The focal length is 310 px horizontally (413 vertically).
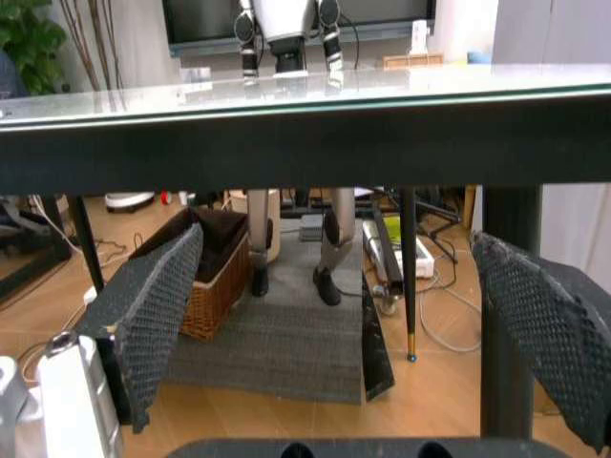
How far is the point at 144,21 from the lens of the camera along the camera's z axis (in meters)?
2.402

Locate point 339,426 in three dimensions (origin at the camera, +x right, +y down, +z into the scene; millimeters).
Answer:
(105, 443, 913)

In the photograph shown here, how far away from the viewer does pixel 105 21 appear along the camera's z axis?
2.415 m

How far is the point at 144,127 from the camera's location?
0.208 m

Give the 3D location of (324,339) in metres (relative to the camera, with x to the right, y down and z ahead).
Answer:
(0.067, 0.280, 1.046)

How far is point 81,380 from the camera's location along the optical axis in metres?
0.061

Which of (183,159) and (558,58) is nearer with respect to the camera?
(183,159)

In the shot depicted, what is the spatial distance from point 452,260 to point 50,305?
205.3cm

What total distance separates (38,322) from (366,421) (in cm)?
149.6

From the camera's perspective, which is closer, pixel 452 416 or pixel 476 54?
pixel 452 416

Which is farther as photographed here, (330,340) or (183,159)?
(330,340)

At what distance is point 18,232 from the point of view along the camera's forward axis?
1792 mm

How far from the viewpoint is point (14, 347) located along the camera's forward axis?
1275 millimetres

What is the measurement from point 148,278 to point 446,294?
1.478m

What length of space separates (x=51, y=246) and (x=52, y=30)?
1.272 metres

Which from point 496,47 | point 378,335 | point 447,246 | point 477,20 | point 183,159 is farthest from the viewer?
point 477,20

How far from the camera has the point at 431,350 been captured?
112.6 centimetres

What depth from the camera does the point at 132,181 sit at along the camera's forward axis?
0.755 ft

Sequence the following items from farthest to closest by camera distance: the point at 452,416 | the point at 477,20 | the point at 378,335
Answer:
the point at 477,20 → the point at 378,335 → the point at 452,416

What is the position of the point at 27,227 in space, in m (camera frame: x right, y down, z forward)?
(-1.676, -0.008, 1.827)

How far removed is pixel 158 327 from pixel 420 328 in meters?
1.272

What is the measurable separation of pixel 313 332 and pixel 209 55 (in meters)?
2.001

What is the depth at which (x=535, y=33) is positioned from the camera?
1.148 meters
